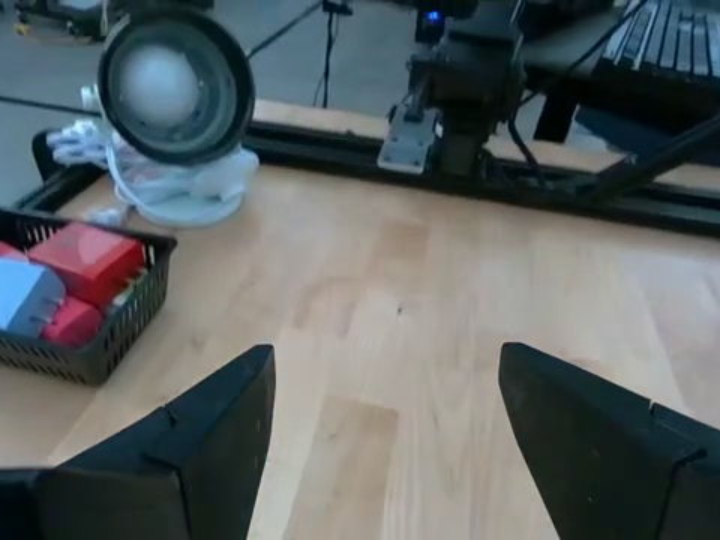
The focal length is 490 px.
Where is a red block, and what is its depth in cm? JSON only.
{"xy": [93, 257], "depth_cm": 31.4}
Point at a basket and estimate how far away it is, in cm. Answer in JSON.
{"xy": [84, 365], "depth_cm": 28.5}
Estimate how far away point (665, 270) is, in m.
0.43
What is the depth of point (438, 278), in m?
0.41
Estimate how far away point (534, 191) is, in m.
0.49
